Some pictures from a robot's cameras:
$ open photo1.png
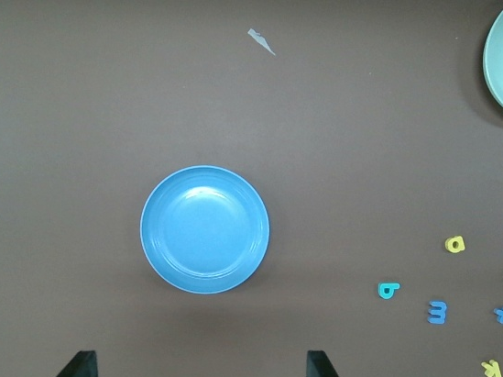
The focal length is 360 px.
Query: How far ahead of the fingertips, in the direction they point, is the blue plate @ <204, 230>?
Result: 40.0 centimetres.
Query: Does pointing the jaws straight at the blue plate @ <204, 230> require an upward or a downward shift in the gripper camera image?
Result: Up.
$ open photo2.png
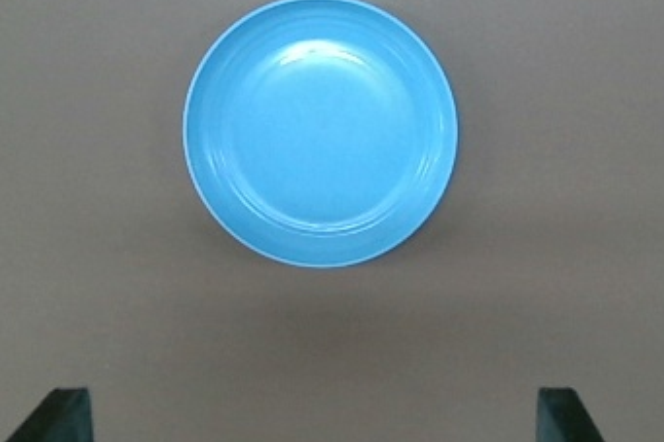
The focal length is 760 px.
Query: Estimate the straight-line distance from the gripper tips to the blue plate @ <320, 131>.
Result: 40.1 centimetres.
